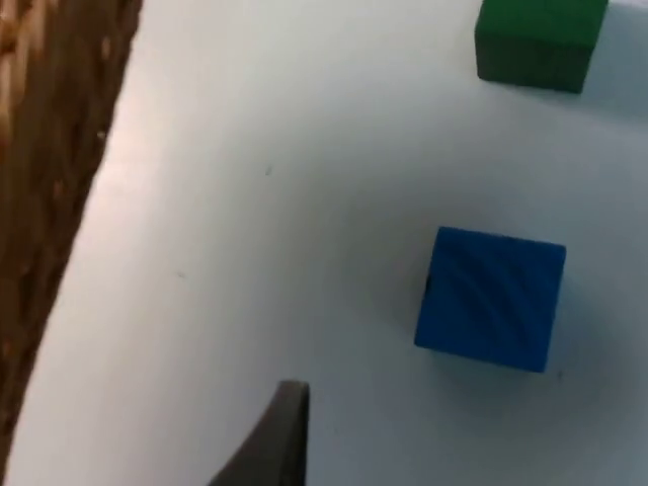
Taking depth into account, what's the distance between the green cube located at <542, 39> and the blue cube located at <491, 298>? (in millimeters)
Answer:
110
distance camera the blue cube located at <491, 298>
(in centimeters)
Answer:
23.7
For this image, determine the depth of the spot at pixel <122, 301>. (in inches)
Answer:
13.3
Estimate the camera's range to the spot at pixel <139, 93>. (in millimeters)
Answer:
361
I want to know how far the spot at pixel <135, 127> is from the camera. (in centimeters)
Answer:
35.7
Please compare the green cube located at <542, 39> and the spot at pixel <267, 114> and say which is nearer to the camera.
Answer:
green cube located at <542, 39>
